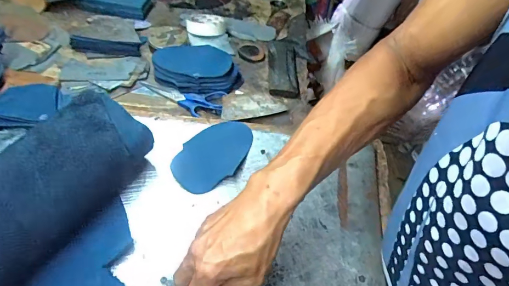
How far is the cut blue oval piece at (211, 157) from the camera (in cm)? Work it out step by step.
Edge pixels: (176, 181), (250, 129)
Actual span ~ 13.2 cm
Span in the image = sqrt((250 - 176)**2 + (181 - 129)**2) = 90 px
Focal length ~ 350 px
Depth = focal length * actual span / span in the image = 350 * 13.2 / 90 = 51.3 cm
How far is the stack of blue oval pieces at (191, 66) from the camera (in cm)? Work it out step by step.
Edge pixels: (153, 70), (239, 70)
Actual span ~ 15.4 cm
Span in the image = 239 - 153 = 86 px
Depth = focal length * actual span / span in the image = 350 * 15.4 / 86 = 62.7 cm
